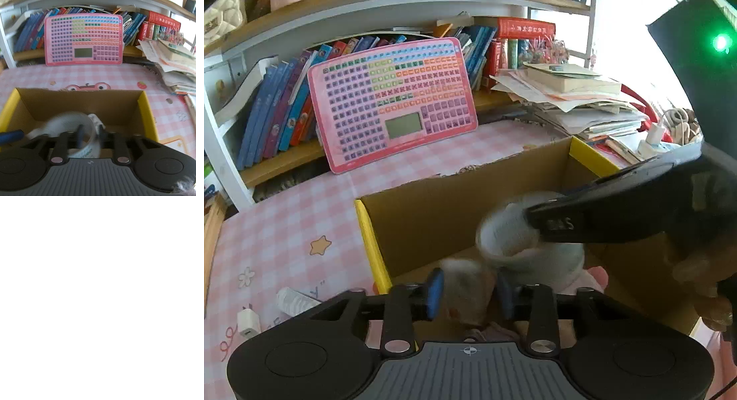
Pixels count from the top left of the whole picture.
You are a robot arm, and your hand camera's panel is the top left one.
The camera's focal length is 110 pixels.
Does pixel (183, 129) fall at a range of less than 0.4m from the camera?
yes

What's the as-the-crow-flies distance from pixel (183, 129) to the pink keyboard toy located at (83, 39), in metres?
0.475

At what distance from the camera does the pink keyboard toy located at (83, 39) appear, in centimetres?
39.8

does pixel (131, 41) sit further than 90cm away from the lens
no

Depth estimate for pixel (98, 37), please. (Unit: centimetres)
39.9

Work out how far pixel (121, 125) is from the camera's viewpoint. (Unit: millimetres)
257

